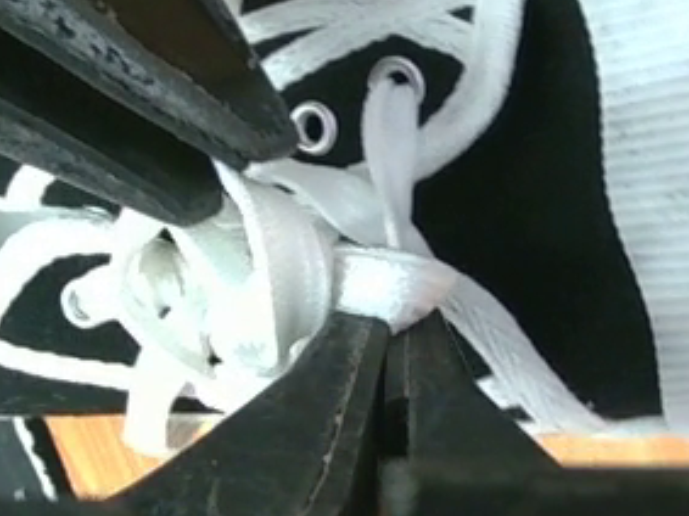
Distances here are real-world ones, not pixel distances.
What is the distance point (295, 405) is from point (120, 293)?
7.5 centimetres

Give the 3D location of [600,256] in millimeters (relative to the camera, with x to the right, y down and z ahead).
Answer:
(36, 0, 146)

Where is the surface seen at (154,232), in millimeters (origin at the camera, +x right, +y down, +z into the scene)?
(-29, -4, 166)

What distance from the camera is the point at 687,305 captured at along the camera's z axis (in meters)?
0.139

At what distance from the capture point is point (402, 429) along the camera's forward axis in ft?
0.324

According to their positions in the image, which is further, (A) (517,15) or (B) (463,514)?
(A) (517,15)

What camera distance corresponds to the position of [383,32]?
15.7 centimetres

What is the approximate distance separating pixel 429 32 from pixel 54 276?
0.077m

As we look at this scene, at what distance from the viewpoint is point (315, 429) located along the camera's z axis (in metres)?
0.096

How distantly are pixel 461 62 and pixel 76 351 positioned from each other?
0.083 m

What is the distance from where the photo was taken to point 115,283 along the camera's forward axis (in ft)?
0.566

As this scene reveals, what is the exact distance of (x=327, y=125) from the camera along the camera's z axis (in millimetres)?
163

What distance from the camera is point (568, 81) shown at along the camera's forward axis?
0.469 ft

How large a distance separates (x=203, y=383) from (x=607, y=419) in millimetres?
62

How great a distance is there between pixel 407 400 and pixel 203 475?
2.4cm

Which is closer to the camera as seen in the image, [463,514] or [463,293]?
[463,514]

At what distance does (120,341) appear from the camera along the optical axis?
18.0 cm

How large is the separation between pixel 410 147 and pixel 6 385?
9.1cm

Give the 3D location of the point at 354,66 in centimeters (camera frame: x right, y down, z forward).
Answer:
(0.2, -3.0, 16.1)

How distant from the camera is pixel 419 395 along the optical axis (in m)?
0.103
